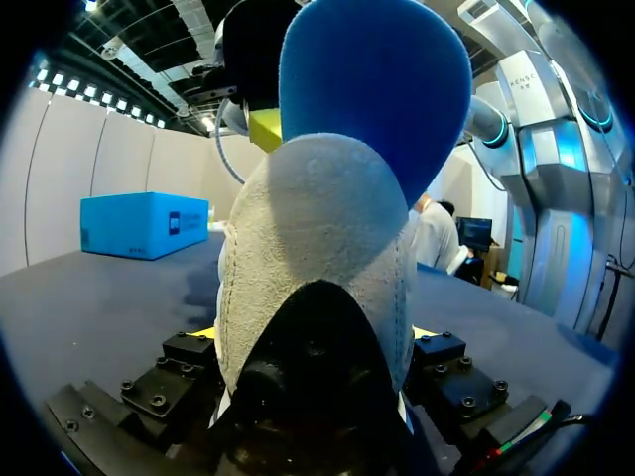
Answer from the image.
### Which one is deeper in the image, the spot at <272, 211> or the spot at <441, 291>?
the spot at <441, 291>

### Estimate the distance between the camera and the spot at <154, 282>. Use inches.
9.2 inches

### With the spot at <439, 288> as zero, what's the depth of the spot at <496, 246>? Use inches.
67.0 inches

### Of the two, the spot at <171, 144> and the spot at <195, 119>, which is closest to the camera?
the spot at <171, 144>

### How far from the spot at <496, 246> is the spot at <441, 291>? Use inches.
109.6 inches

### What's the as-the-crow-flies distance from the spot at <171, 144> to the spot at <439, 288>? Use inches.
112.2 inches

